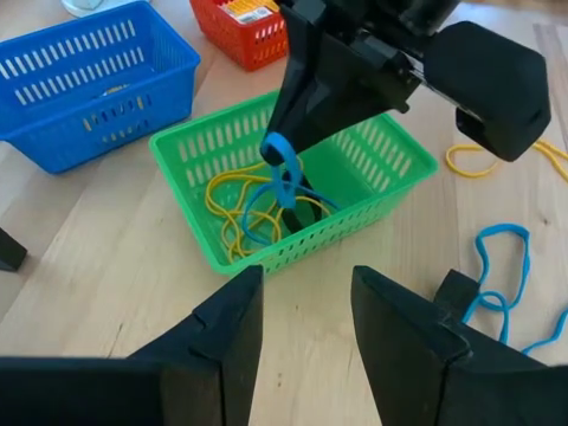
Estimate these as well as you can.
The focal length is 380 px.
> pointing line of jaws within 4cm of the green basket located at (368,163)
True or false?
False.
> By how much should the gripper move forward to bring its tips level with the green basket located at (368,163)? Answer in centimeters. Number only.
18.9
